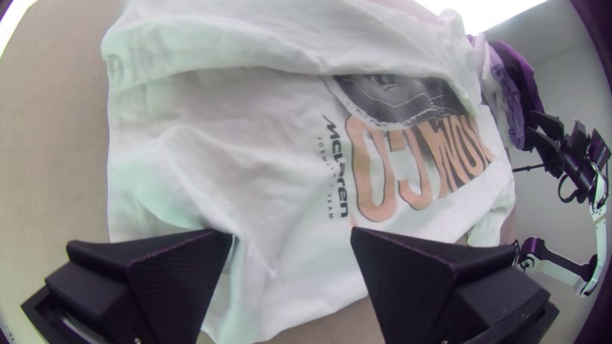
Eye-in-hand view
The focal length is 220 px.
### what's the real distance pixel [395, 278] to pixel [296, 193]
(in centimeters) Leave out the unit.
10.5

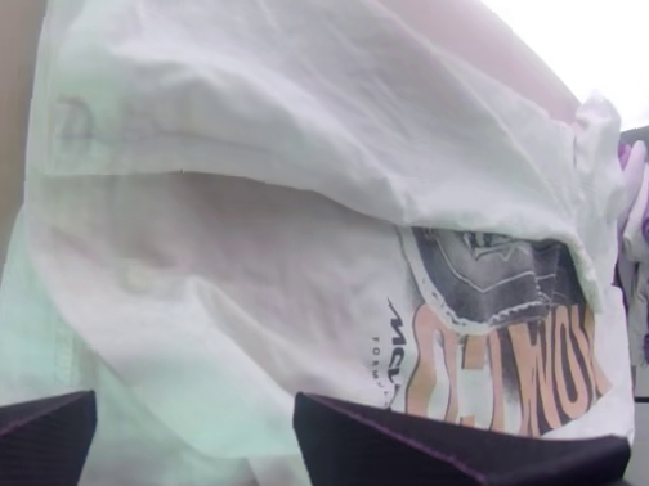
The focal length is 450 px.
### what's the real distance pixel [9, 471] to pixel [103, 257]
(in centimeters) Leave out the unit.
9.7

